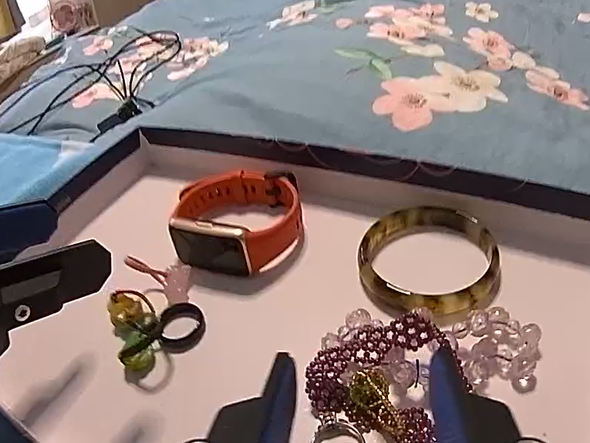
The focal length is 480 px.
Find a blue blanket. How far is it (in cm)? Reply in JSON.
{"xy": [548, 54], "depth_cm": 64.7}
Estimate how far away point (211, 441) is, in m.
0.082
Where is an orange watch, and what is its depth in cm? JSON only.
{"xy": [231, 248], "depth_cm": 20.2}
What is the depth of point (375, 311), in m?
0.193
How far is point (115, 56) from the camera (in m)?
0.845
